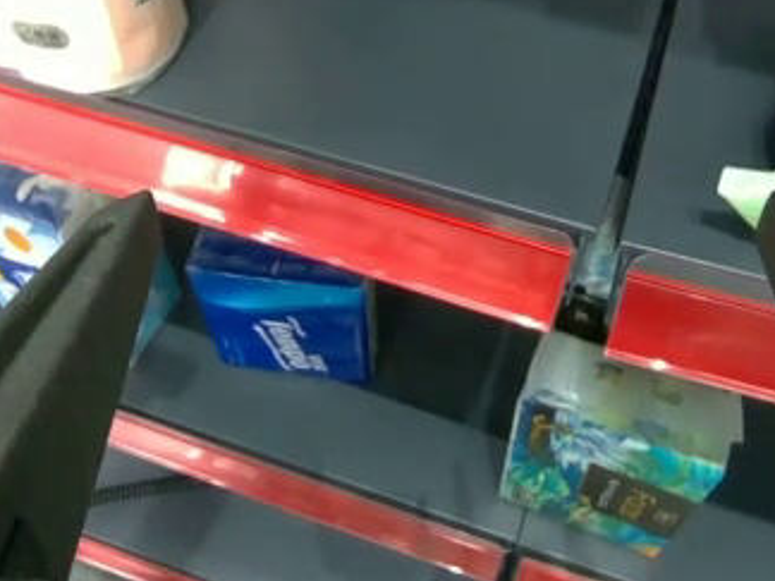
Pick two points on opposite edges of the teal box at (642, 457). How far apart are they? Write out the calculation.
Actual size ≈ 13.3 cm
Opposite edges: (516, 413), (717, 484)
Size in pixels = √((717 - 516)² + (484 - 413)²) = 213 px
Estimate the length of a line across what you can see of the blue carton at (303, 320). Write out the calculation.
Actual size ≈ 15.5 cm
Opposite edges: (194, 290), (372, 339)
Size in pixels = √((372 - 194)² + (339 - 290)²) = 185 px
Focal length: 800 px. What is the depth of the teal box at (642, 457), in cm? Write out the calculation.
Depth = focal length × actual size / size in pixels = 800 × 13.3 / 213 = 50.0 cm
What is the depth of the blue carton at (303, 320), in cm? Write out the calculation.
Depth = focal length × actual size / size in pixels = 800 × 15.5 / 185 = 67.0 cm
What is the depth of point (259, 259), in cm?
64.4
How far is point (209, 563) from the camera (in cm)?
102.7
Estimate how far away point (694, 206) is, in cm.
33.2
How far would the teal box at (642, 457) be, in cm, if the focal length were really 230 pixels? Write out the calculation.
Depth = focal length × actual size / size in pixels = 230 × 13.3 / 213 = 14.4 cm
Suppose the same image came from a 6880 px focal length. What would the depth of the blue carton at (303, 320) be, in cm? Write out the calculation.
Depth = focal length × actual size / size in pixels = 6880 × 15.5 / 185 = 576.4 cm
